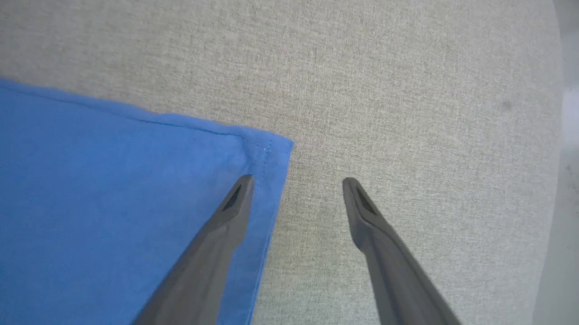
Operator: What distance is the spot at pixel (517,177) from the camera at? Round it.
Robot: 0.16 m
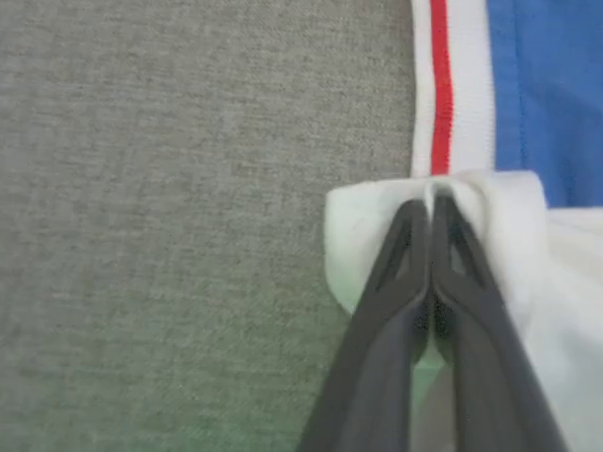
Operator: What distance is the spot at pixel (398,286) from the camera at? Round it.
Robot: 0.08 m
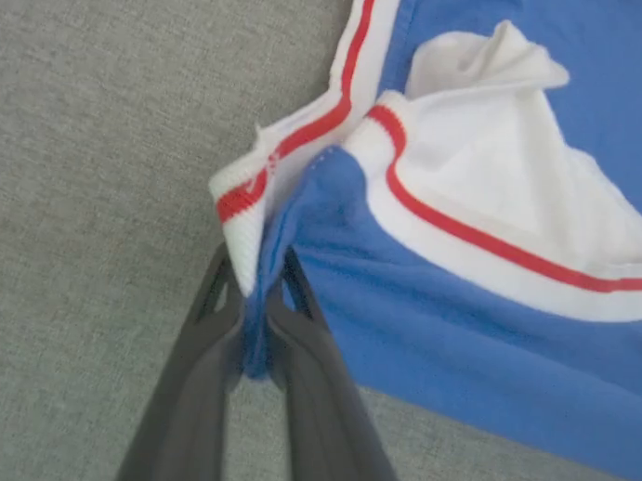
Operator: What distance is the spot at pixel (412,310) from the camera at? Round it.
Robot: 0.16 m
